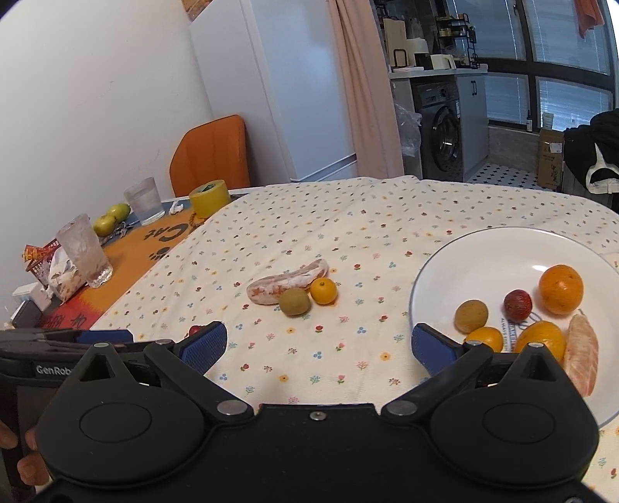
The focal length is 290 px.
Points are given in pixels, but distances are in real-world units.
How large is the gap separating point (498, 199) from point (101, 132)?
1.386m

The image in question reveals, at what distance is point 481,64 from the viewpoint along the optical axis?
1809 millimetres

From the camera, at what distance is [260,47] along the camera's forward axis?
2.509ft

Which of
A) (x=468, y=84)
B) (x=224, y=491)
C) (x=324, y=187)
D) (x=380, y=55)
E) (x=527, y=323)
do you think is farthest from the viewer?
(x=468, y=84)

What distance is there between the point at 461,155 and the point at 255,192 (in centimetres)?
178.0

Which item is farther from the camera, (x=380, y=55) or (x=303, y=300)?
(x=380, y=55)

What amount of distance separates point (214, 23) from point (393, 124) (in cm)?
88.8

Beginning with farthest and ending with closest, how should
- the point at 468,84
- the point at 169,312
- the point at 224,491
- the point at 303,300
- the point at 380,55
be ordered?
the point at 468,84 → the point at 380,55 → the point at 169,312 → the point at 303,300 → the point at 224,491

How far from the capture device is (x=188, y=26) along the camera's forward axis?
3.106ft

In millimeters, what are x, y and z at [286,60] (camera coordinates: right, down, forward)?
(-109, -682, 834)

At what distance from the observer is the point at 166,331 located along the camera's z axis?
276mm

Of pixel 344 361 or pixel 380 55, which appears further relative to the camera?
pixel 380 55

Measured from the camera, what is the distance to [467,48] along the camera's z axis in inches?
69.50

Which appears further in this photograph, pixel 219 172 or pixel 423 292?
pixel 219 172

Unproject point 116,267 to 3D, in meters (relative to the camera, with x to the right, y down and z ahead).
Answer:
(-0.391, 0.022, 0.460)

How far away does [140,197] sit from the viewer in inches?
22.95

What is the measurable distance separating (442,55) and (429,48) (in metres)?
0.766

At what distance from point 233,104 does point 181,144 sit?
0.331 m

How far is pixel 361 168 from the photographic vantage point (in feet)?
3.953

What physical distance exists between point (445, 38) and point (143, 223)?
108.08 inches

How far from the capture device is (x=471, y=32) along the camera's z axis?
163.9 centimetres

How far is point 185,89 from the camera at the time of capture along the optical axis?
3.556 ft

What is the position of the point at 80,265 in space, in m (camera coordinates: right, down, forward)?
(-0.423, 0.017, 0.385)
